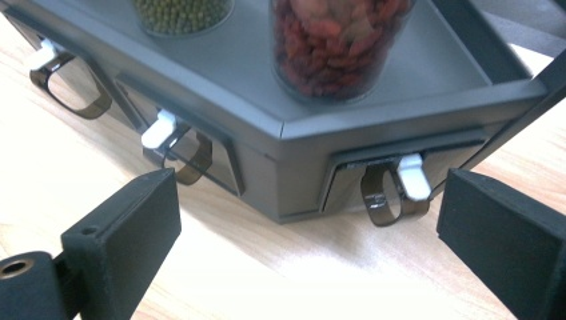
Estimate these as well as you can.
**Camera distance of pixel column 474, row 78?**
About 15.9 cm.

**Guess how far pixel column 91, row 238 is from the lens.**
Depth: 5.7 cm.

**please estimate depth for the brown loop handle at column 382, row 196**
Its depth is about 19.9 cm.

